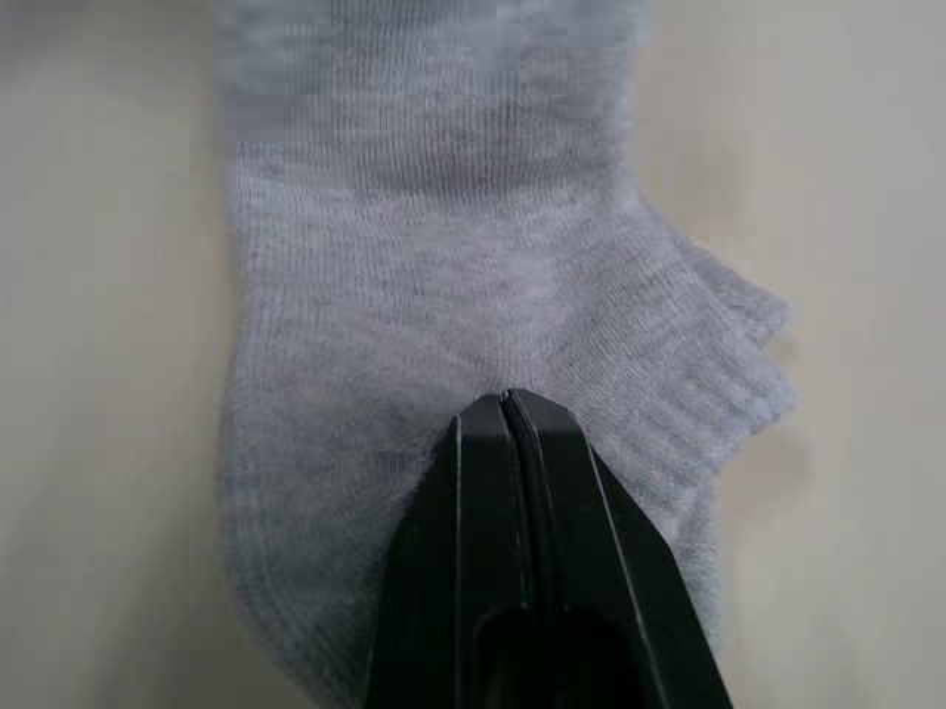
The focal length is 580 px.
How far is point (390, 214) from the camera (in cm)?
10.6
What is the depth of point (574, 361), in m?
0.100
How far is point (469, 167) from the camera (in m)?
0.107
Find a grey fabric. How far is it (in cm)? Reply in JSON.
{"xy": [451, 242], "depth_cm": 10.6}
